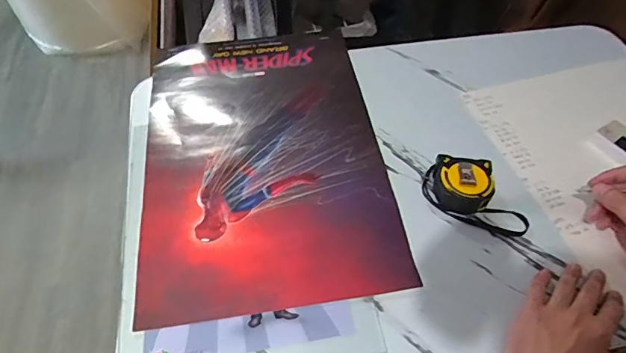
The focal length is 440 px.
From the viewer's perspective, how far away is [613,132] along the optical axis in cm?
59.3

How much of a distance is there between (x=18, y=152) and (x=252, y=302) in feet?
4.448

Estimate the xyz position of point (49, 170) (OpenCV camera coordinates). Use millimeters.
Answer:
(-849, -18, 1422)

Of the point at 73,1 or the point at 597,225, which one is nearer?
the point at 597,225

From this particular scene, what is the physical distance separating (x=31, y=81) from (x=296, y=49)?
1.367 metres

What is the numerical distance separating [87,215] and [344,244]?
109.1cm

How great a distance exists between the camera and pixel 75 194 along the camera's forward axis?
1370mm

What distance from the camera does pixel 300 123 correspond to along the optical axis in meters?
0.602

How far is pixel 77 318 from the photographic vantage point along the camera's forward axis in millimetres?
1185

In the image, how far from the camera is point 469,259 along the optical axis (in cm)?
49.9

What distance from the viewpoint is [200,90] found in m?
0.649

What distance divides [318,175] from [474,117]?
0.814 feet

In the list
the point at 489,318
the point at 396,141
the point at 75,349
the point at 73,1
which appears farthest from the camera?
the point at 73,1

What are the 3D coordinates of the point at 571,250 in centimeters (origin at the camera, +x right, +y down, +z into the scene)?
(29.7, 8.5, 50.8)

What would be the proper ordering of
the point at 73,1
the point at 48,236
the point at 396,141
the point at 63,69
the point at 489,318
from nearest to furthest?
the point at 489,318, the point at 396,141, the point at 48,236, the point at 73,1, the point at 63,69

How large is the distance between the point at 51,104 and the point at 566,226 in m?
1.638

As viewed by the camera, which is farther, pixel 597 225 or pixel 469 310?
pixel 597 225

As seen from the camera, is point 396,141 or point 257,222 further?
point 396,141

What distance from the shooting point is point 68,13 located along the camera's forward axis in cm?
152.8

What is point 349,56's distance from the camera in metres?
0.711

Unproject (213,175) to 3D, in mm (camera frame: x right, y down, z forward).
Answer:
(-126, -1, 556)

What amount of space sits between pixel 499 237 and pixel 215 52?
1.647 feet

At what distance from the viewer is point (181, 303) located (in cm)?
45.8
